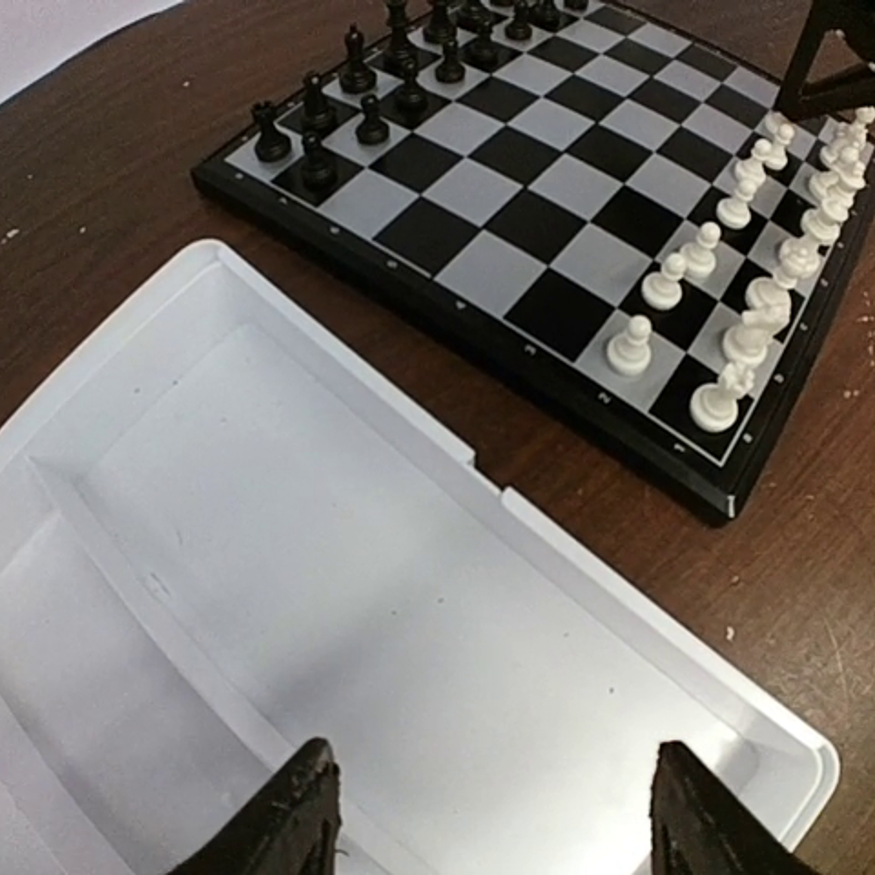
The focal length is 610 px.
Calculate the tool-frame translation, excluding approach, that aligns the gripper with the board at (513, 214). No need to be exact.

0.01 metres right, 0.08 metres up

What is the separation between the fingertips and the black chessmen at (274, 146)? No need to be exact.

~0.27 metres

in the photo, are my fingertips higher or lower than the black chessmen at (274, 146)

lower

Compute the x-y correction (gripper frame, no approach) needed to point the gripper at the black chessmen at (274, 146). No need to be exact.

0.10 metres left, 0.12 metres up

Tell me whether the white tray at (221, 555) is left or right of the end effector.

left

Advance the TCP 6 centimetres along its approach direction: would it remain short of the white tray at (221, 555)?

yes

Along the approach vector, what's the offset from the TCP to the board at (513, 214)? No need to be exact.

~0.20 metres

